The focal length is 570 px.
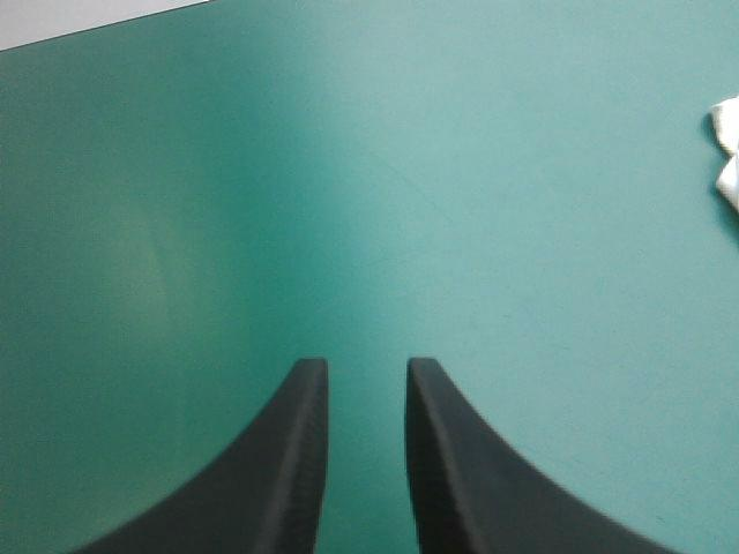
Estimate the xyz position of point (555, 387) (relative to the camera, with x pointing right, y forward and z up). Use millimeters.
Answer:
(135, 404, -98)

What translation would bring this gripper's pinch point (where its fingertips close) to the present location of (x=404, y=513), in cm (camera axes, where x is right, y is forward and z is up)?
(2.5, 26.2, -14.5)

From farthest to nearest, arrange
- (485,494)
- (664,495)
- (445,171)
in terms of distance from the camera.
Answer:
(445,171) → (664,495) → (485,494)

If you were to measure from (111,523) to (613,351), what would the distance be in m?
0.371

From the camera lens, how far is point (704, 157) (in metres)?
0.465

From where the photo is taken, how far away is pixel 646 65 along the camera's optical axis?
0.508 metres

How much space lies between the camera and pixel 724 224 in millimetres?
441

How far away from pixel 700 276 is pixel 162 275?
41.6cm

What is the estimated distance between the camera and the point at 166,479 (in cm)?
40.5

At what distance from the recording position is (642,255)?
0.436m

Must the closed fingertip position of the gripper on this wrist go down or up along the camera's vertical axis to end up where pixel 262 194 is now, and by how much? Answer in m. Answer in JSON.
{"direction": "up", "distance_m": 0.079}

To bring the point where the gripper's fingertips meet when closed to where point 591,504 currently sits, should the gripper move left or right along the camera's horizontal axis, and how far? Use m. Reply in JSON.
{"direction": "right", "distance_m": 0.146}

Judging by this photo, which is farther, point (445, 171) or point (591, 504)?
point (445, 171)

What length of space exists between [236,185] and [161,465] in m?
0.231

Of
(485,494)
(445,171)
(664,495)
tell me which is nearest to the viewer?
(485,494)

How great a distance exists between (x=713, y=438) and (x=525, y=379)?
0.403 feet

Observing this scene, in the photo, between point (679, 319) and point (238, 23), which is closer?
point (679, 319)

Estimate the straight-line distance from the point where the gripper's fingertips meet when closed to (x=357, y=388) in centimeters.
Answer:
30.6

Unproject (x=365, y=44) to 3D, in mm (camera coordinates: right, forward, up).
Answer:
(1, 551, 197)

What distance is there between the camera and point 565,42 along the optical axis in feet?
1.733

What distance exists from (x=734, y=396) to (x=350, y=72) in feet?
1.324

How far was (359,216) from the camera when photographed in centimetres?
47.5

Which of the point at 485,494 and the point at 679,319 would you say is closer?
the point at 485,494

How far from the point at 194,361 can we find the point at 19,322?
155mm

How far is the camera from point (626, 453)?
0.384m

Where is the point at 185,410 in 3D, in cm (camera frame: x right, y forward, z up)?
(-13.2, 42.3, -11.9)

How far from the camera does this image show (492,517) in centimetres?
6.5
